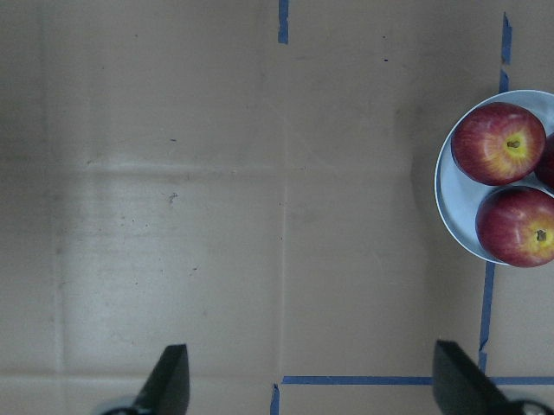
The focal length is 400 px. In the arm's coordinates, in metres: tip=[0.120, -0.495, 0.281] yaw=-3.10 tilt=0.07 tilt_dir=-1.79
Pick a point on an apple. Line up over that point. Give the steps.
Apple: pixel (499, 140)
Going straight down, the gripper lands at: (286, 248)
Offset right in the image ≈ 0.189 m
Offset up in the image ≈ 0.104 m
Image right, in the arm's axes = (cos(yaw), sin(yaw)) = (cos(-3.10), sin(-3.10)) = (-0.999, -0.042)
Image up, in the arm's axes = (-sin(yaw), cos(yaw)) = (0.042, -0.999)
Move = offset right × image right + offset up × image up = 0.189 × (-0.999, -0.042) + 0.104 × (0.042, -0.999) = (-0.184, -0.112) m
New position = tip + move = (0.120, -0.495) + (-0.184, -0.112) = (-0.064, -0.607) m
Length of the move = √((-0.184)² + (-0.112)²) = 0.215 m
Lined up before moving (within 0.02 m)? 0.215 ≥ 0.02, so no
